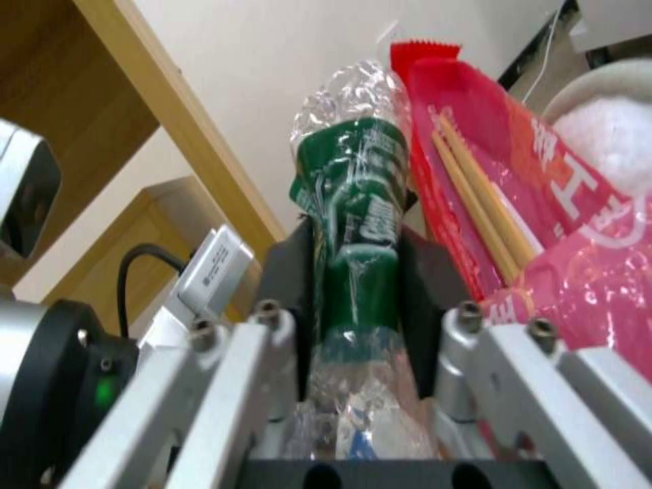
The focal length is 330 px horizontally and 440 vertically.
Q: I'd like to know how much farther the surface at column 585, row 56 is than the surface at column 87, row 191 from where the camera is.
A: 0.293 meters.
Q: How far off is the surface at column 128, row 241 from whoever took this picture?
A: 0.424 meters.
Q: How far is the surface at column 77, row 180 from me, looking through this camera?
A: 0.573 meters.
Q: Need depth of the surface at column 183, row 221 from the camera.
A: 0.460 meters.
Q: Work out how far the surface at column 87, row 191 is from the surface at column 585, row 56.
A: 1.195 meters.
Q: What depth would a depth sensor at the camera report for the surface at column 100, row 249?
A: 0.418 meters.
